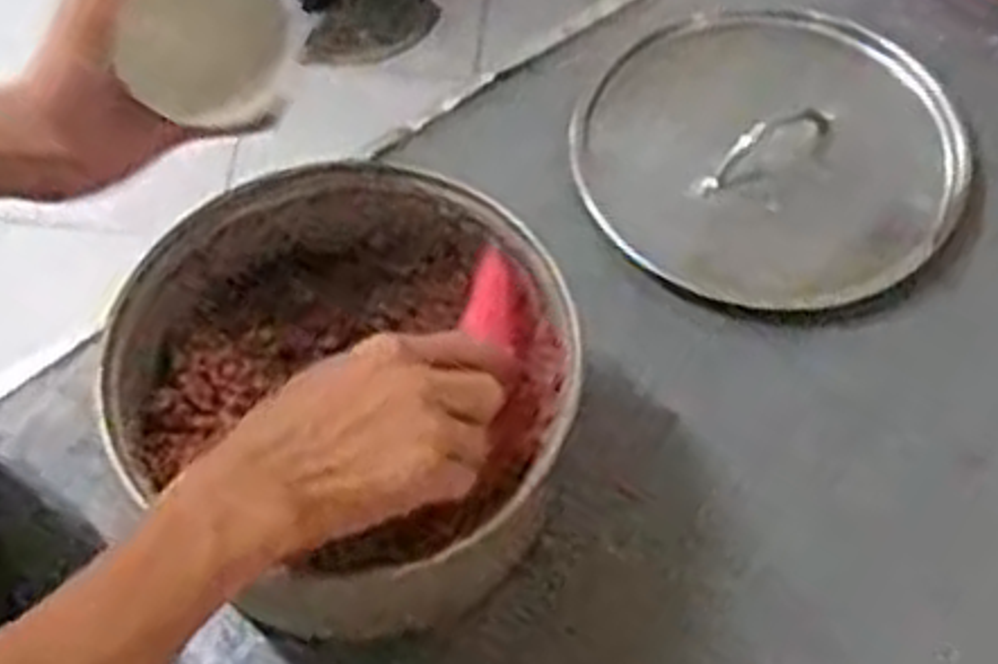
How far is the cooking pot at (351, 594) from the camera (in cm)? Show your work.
Opposite edges: (95, 393), (582, 393)
Physical span ≈ 25.6 cm
Span in the image = 582 - 95 = 487 px
Focal length ≈ 1450 px
Depth = focal length · physical span / span in the image = 1450 · 25.6 / 487 = 76.2 cm
